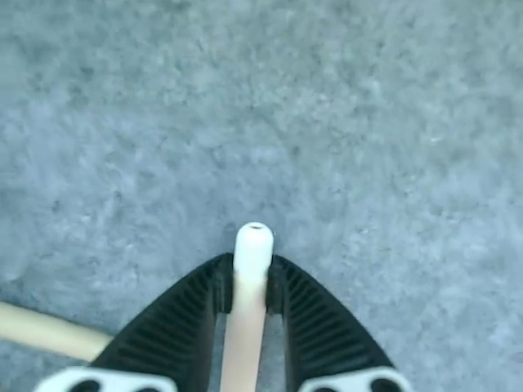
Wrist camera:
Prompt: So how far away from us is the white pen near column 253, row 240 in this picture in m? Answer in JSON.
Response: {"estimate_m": 0.112}

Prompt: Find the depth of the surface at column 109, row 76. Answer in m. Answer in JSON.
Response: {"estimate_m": 0.109}

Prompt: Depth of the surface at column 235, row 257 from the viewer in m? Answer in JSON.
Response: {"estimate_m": 0.116}

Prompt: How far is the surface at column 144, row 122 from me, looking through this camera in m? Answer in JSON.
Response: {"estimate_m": 0.112}

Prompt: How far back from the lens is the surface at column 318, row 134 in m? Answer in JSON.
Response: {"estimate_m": 0.110}

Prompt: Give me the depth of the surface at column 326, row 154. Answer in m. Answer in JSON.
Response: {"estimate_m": 0.112}

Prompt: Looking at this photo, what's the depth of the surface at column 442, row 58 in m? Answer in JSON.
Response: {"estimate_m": 0.102}

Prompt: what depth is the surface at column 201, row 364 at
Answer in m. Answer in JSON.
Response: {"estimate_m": 0.087}

